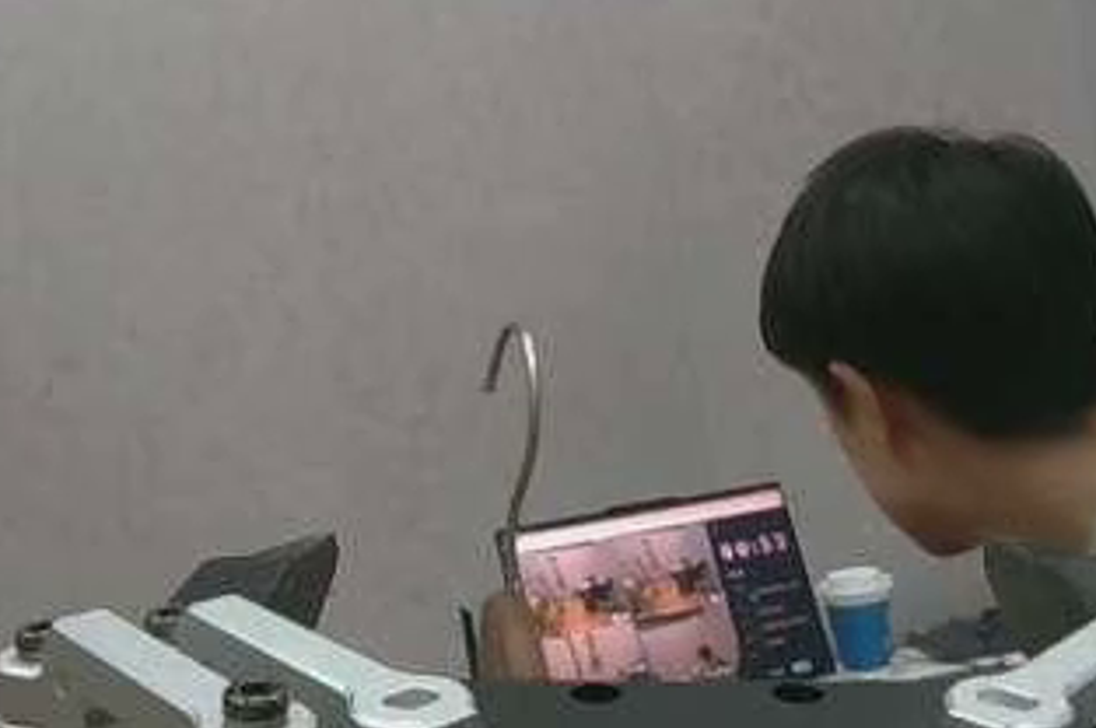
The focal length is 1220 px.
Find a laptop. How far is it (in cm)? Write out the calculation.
Location: (667, 593)
Edges: (532, 619), (806, 575)
Apparent span = √((806 - 532)² + (619 - 575)²) = 278 px
Physical span ≈ 29.2 cm
Distance from the camera = focal length · physical span / apparent span = 1220 · 29.2 / 278 = 128.1 cm
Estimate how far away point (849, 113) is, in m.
1.520
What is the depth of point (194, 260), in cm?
132.8
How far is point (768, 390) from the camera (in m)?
1.446
